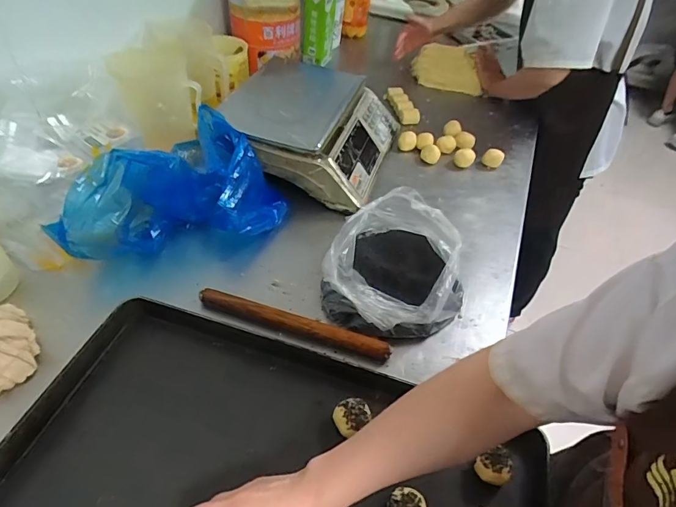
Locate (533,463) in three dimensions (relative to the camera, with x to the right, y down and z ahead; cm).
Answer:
(23.3, 25.0, 50.6)

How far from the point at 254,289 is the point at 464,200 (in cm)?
48.3

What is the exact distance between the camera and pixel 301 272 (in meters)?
0.709

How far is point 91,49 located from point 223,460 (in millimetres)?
1385

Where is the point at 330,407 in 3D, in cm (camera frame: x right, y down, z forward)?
(-1.0, 19.9, 55.1)

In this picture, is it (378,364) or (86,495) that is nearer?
(86,495)

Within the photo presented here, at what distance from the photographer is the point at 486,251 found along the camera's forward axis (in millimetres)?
792

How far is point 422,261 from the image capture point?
0.713 m

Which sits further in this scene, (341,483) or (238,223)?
(238,223)

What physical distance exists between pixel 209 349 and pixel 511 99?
104.9cm

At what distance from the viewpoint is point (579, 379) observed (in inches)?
11.47

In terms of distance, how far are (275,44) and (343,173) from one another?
0.471 metres

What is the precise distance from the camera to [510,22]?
1689 millimetres

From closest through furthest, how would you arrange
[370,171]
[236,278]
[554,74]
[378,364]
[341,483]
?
[341,483] → [378,364] → [236,278] → [370,171] → [554,74]

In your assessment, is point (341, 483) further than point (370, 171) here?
No

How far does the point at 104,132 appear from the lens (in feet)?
2.235

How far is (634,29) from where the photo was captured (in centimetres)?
107.7

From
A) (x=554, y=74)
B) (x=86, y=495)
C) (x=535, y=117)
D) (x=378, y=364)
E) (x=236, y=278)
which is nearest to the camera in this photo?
(x=86, y=495)

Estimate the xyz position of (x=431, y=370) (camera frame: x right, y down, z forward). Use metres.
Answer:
(0.134, 0.168, 0.608)

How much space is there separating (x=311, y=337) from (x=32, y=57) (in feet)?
4.503

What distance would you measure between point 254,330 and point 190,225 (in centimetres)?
23.9

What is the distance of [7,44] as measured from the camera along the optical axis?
1299 mm

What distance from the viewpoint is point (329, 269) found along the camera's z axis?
0.588 meters
